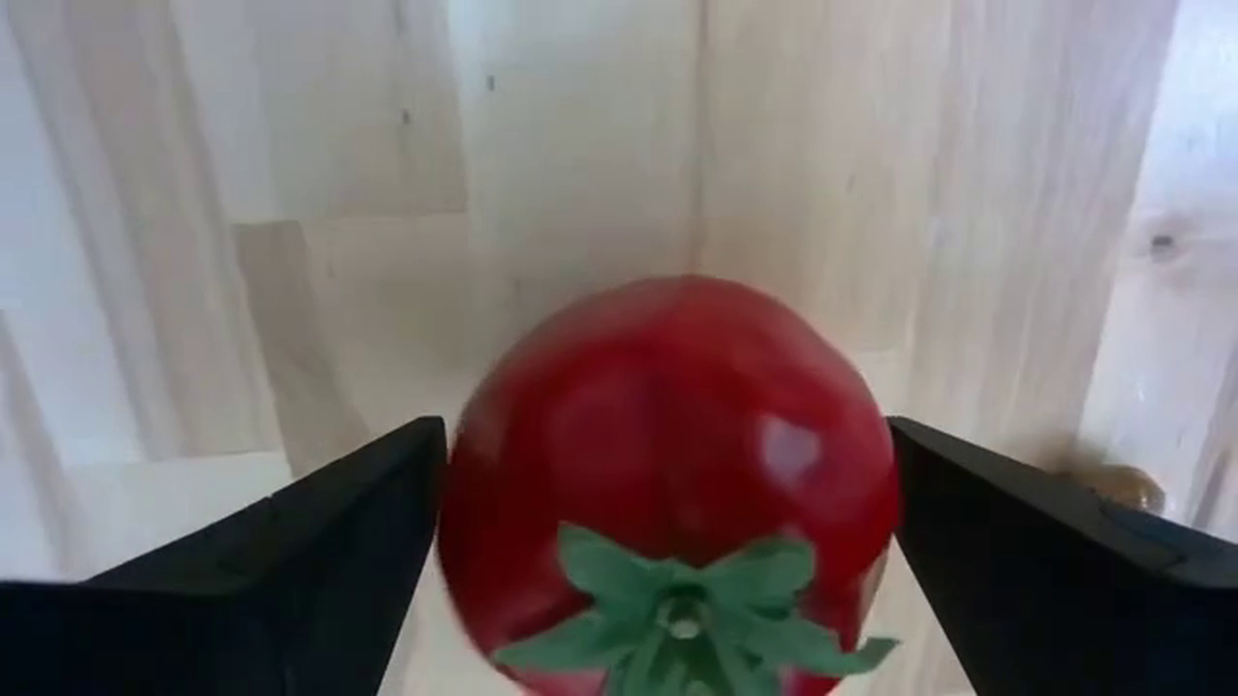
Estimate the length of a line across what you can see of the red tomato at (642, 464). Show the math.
Actual span: about 6.2 cm
Opposite edges: (448, 467), (891, 462)
Span in pixels = sqrt((891 - 448)^2 + (467 - 462)^2) = 443 px
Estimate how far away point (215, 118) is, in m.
0.112
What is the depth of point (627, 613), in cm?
7.4
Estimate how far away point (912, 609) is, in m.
0.159
